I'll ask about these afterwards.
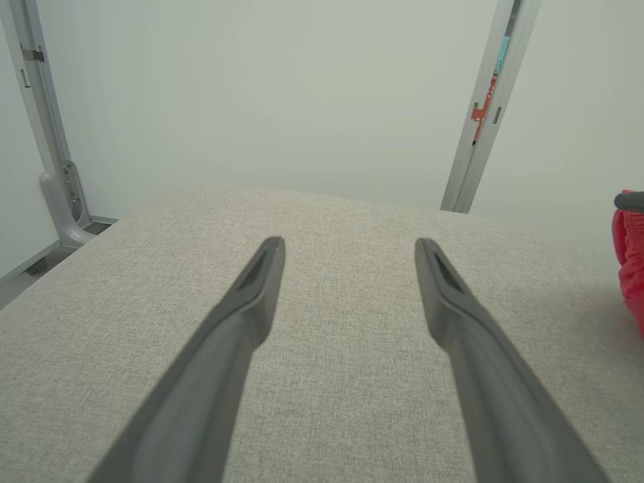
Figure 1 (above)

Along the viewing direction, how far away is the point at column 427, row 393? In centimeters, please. 22.6 centimetres
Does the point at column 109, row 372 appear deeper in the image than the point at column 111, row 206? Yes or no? No
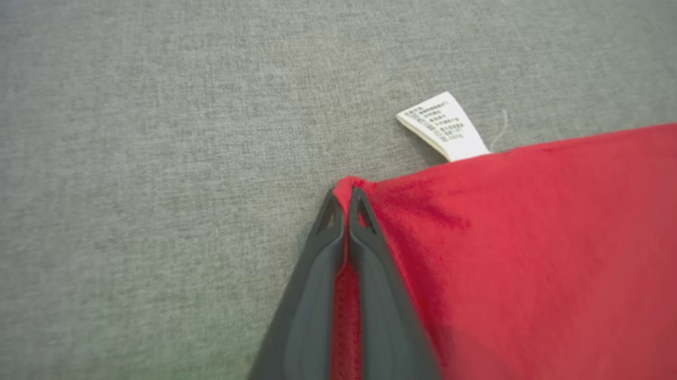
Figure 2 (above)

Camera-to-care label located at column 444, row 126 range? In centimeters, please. 9.7 centimetres
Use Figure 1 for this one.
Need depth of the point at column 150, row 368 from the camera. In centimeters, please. 23.2 centimetres
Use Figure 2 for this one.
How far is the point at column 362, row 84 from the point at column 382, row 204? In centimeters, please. 4.9 centimetres
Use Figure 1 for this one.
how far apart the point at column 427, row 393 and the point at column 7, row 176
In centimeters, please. 88.3 centimetres
